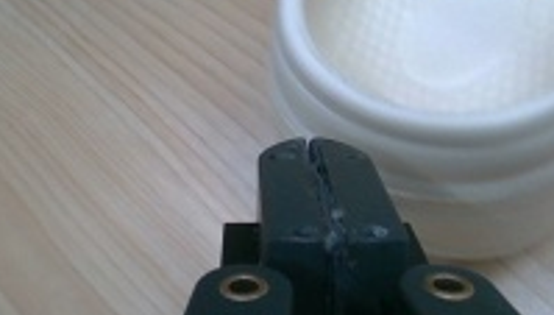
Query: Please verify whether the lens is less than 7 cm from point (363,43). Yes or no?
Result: No.
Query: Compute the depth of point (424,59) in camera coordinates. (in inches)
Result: It's roughly 5.4 in from the lens.
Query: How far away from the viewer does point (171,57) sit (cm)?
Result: About 20.8 cm.
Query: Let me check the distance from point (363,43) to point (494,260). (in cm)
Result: That's roughly 6.9 cm.
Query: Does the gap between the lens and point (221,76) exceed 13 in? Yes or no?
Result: No.
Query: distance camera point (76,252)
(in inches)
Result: It's roughly 7.0 in from the lens.
